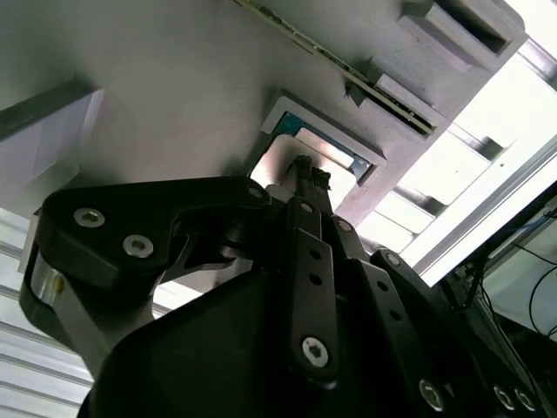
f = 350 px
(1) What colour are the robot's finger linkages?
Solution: Black
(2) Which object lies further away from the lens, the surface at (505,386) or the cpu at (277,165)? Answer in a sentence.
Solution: The cpu at (277,165) is the farther one.
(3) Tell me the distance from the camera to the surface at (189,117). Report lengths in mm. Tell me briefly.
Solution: About 159 mm from the camera.
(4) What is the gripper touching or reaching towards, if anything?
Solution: A silver, chip-like square in a grey frame
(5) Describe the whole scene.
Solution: A black mechanical gripper with silver screws reaches over a flat grey board. Its tips are at a shiny square part with teal edges set in a raised grey frame, and a thin circuit-board strip stands nearby. Bright white slatted surfaces are visible around the board, with some dark cables at the right.
